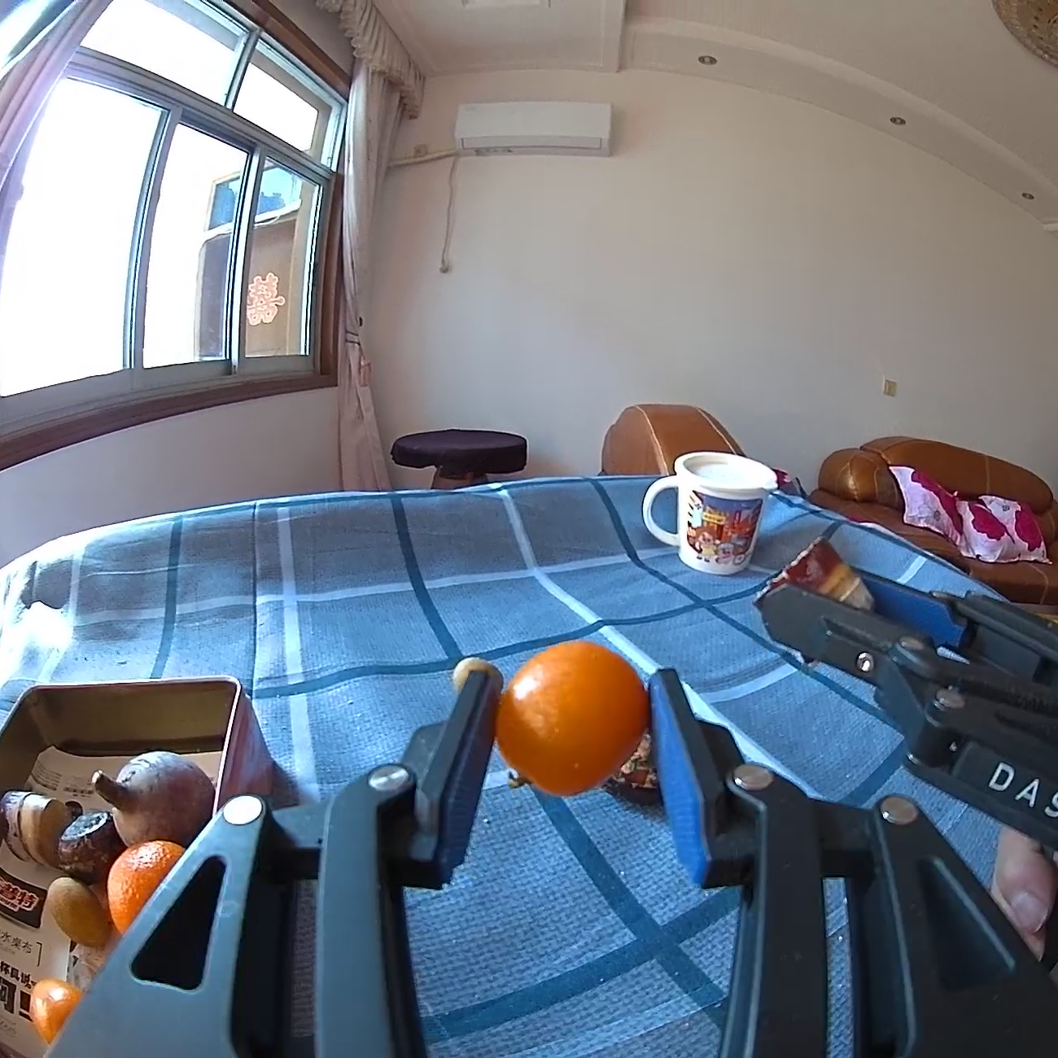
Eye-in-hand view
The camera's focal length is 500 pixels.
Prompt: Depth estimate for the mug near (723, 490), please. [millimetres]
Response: 423 mm.

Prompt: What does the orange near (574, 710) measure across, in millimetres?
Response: 38 mm.

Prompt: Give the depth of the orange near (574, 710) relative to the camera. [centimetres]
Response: 10.8 cm.

